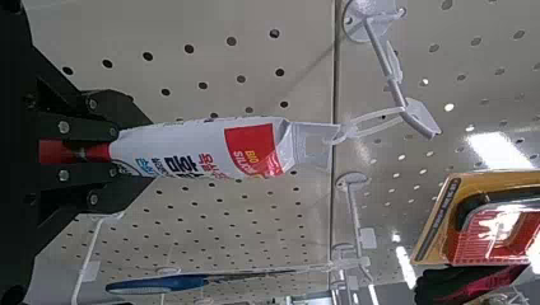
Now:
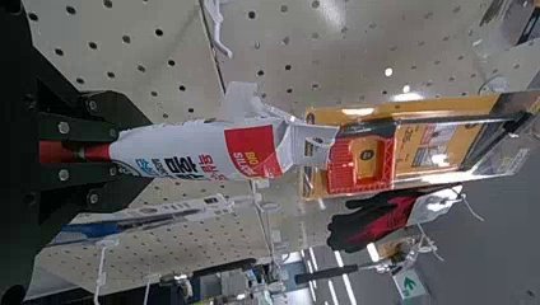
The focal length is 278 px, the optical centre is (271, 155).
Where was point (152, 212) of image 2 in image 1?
[245, 272]
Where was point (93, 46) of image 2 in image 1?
[203, 85]
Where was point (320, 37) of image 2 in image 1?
[466, 79]
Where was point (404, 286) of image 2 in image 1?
out of view
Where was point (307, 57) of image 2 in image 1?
[442, 102]
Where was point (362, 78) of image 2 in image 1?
[499, 124]
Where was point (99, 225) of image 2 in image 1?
[184, 279]
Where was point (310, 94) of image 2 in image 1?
[430, 141]
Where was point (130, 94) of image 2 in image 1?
hidden
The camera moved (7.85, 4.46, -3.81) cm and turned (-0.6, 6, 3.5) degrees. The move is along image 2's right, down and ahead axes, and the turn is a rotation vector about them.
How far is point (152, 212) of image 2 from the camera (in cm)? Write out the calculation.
Same point in image 1: (245, 272)
Lens distortion: small
With the camera's turn undone = (245, 272) rotated by (0.6, -6, -3.5) degrees = (223, 272)
Parallax in x = 223 - 152 = 71 px
Pixels from centre = 223 - 271 = -48 px
Depth = (focal length * move right - pixels from centre * move ahead) / parallax = (278 * 7.85 - (-48) * (-3.81)) / 71 = (2182.3 - 182.88) / 71 = 1999.42 / 71 = 28.2 cm
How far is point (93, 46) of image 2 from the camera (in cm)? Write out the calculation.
Same point in image 1: (203, 85)
Lens distortion: small
With the camera's turn undone = (203, 85) rotated by (0.6, -6, -3.5) degrees = (167, 85)
Parallax in x = 167 - 93 = 74 px
Pixels from centre = 167 - 271 = -104 px
Depth = (focal length * move right - pixels from centre * move ahead) / parallax = (278 * 7.85 - (-104) * (-3.81)) / 74 = (2182.3 - 396.24) / 74 = 1786.06 / 74 = 24.1 cm
